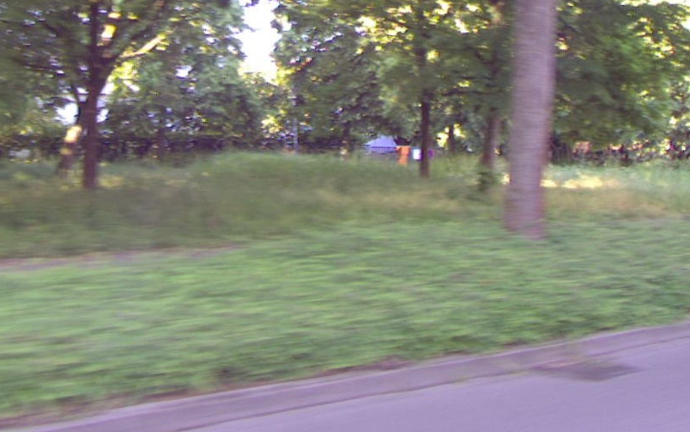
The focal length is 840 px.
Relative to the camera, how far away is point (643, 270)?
892cm

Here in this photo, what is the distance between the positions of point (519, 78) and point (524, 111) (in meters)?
0.33

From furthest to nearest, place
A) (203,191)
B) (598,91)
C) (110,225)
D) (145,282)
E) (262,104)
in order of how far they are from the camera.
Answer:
(262,104) > (598,91) > (203,191) > (110,225) > (145,282)

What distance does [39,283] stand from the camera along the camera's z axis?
6244 millimetres

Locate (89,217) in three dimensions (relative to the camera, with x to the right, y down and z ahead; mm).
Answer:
(-3846, 41, 12344)

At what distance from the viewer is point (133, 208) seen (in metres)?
13.3

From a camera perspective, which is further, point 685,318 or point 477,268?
point 685,318

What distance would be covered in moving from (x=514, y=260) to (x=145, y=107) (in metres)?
23.4

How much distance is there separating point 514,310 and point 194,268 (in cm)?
259

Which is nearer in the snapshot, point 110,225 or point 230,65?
point 110,225

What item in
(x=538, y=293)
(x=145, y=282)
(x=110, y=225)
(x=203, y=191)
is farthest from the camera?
(x=203, y=191)

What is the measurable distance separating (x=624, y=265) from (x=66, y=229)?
22.4 ft

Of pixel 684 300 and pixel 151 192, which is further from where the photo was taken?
pixel 151 192

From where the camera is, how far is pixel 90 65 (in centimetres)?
1745

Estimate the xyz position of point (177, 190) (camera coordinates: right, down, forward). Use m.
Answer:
(-3.32, -0.47, 16.45)

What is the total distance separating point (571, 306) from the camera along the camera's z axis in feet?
25.5

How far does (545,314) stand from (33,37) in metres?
16.9

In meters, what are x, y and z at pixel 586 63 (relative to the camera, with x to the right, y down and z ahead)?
(4.80, -3.00, 18.12)

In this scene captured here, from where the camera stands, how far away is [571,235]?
960cm

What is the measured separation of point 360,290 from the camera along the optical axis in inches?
270

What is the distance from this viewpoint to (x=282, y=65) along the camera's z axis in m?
40.9

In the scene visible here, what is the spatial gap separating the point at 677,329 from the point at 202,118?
29555mm

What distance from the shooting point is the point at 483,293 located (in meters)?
7.24
